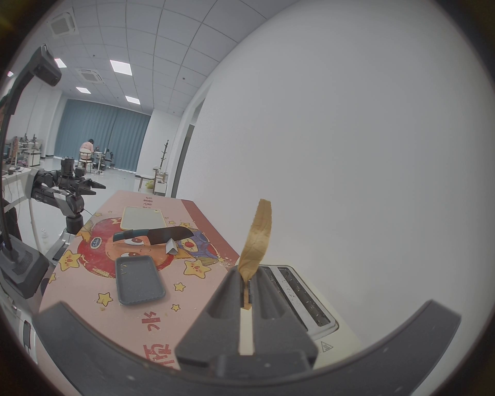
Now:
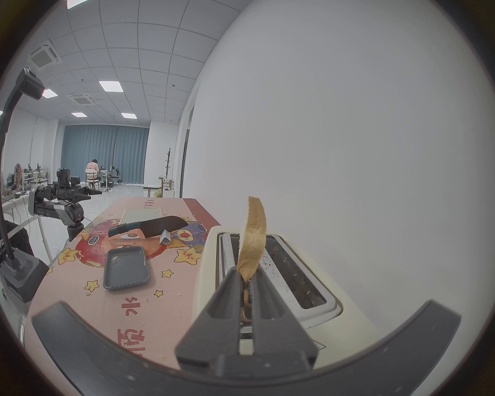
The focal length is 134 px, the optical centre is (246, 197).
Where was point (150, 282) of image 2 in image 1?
[165, 296]
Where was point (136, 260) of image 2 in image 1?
[146, 271]
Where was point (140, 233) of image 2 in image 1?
[145, 240]
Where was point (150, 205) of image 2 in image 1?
[149, 204]
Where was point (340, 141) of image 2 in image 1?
[351, 194]
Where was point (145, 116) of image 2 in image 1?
[149, 103]
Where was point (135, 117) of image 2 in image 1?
[139, 102]
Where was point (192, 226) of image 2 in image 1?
[195, 235]
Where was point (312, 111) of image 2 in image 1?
[332, 158]
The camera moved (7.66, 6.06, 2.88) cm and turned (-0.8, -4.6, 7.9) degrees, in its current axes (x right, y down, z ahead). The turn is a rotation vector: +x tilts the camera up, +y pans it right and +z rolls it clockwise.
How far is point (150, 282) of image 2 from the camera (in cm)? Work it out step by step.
Match in image 1: (165, 296)
Lens distortion: too large to triangulate
Estimated depth ≈ 22.4 cm
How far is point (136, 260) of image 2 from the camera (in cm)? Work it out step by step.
Match in image 1: (146, 271)
Lens distortion: too large to triangulate
Estimated depth ≈ 27.1 cm
